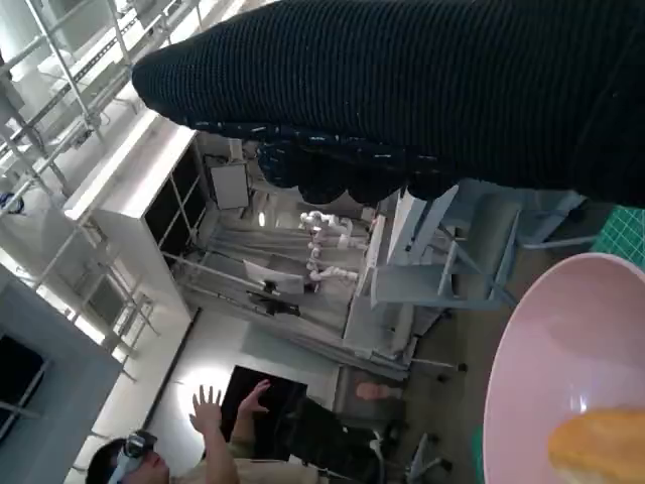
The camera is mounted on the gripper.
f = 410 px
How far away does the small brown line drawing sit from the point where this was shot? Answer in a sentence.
This image doesn't seem to have a small brown line drawing in it.

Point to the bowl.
564,374

